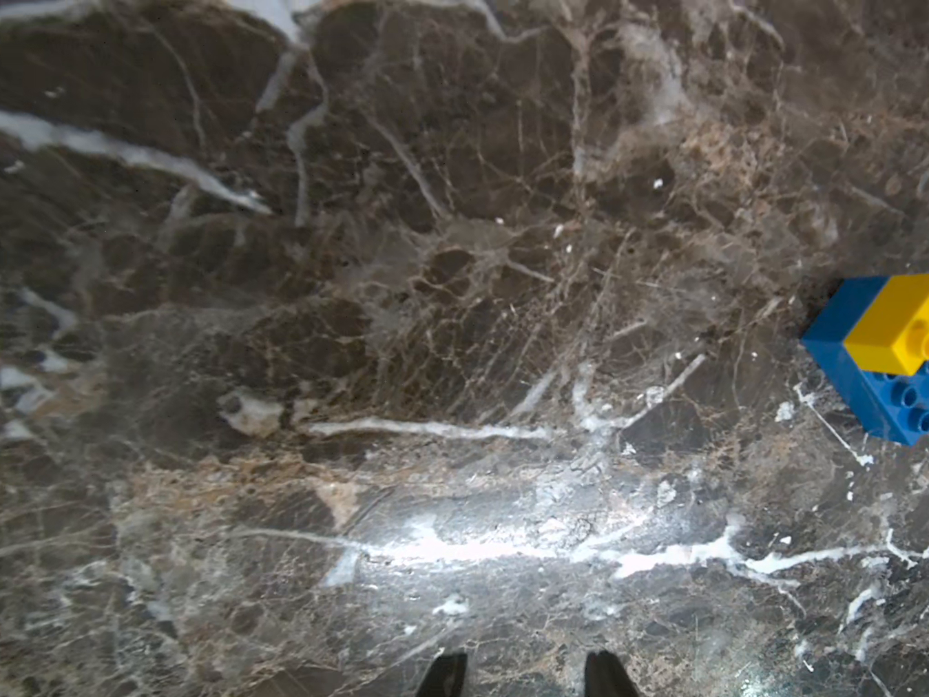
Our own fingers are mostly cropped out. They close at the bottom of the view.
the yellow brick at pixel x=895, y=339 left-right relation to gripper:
right
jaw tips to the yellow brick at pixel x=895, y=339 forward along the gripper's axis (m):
0.090
